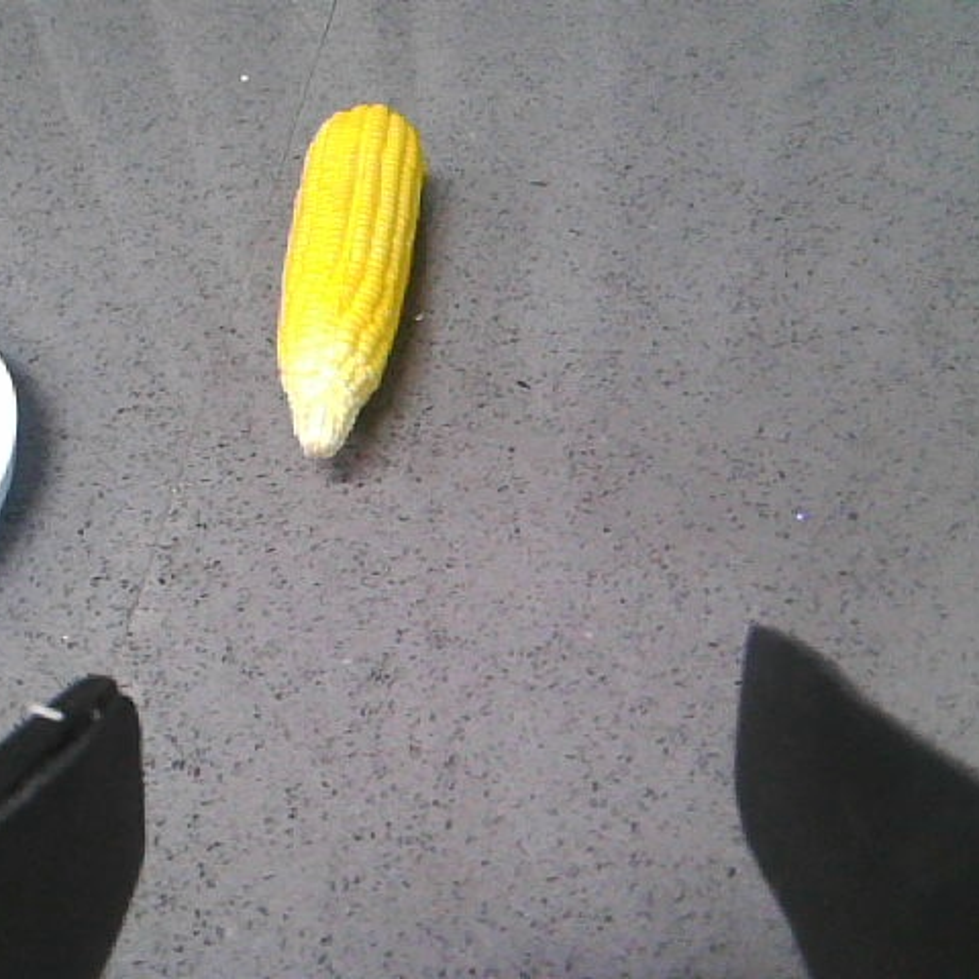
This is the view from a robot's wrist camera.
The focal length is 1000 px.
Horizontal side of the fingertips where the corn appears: left
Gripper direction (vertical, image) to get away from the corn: down.
